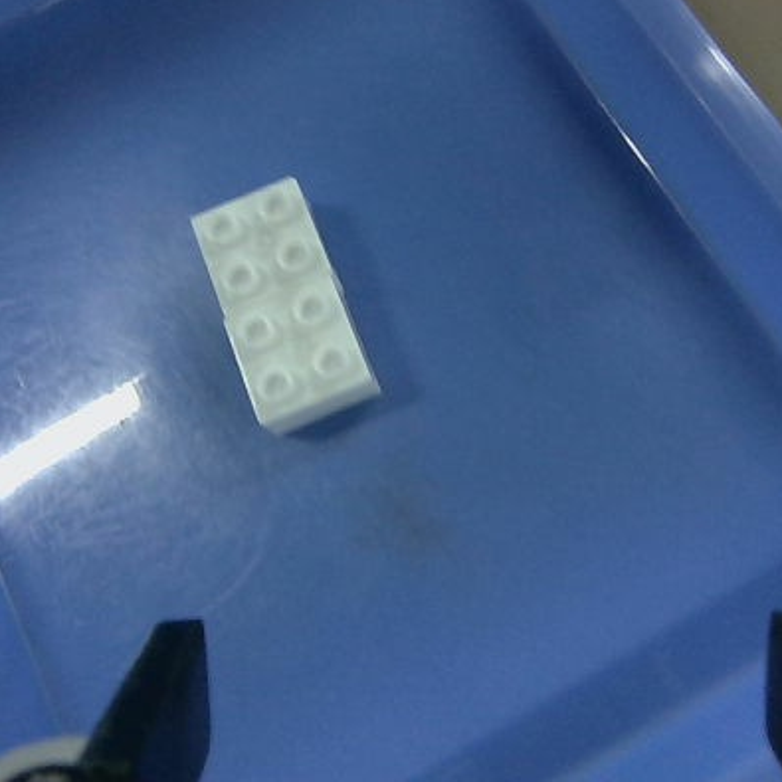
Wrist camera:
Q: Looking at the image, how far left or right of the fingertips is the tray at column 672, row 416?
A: 5.7 cm right
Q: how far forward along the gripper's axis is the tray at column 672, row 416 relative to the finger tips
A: Roughly 9.1 cm
